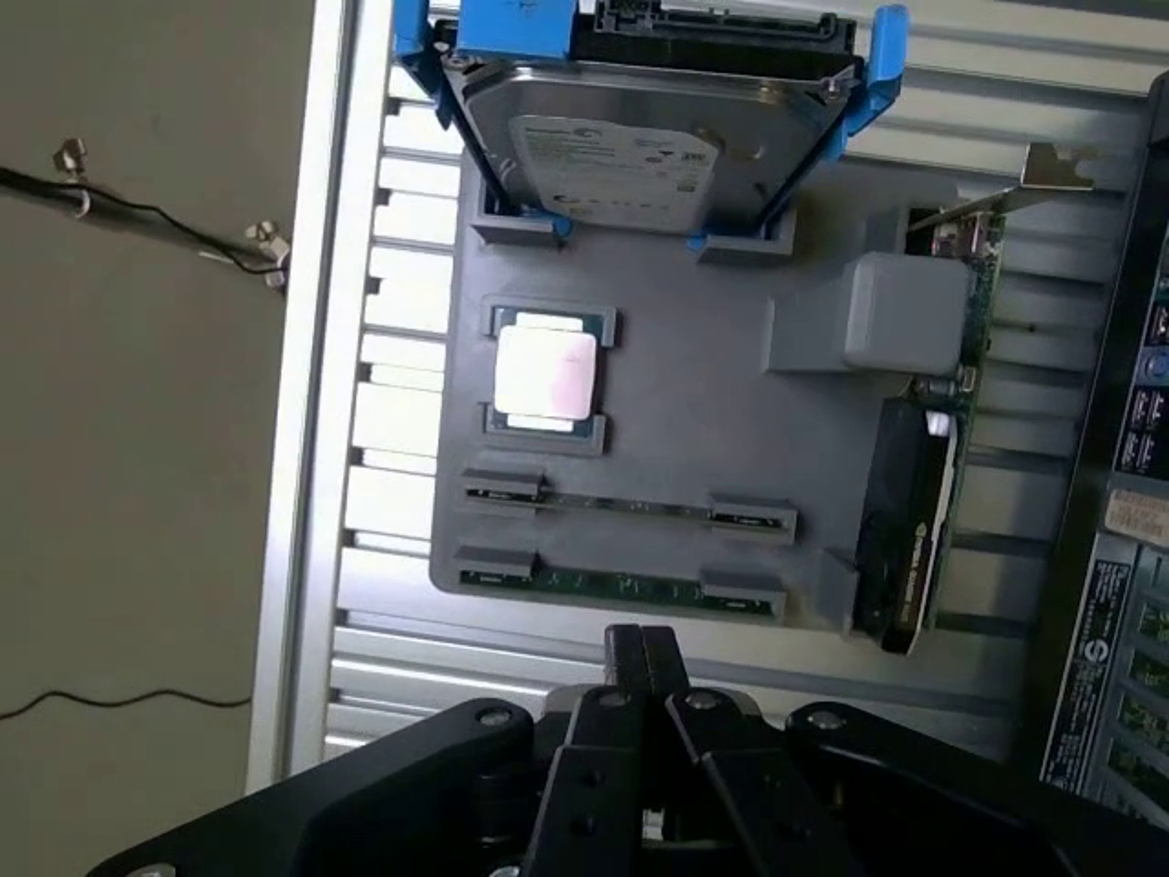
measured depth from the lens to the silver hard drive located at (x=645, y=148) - 21.0 cm
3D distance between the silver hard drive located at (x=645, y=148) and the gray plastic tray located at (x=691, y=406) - 13.4 cm
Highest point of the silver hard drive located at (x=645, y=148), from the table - 15.5 cm
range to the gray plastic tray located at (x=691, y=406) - 32.1 cm
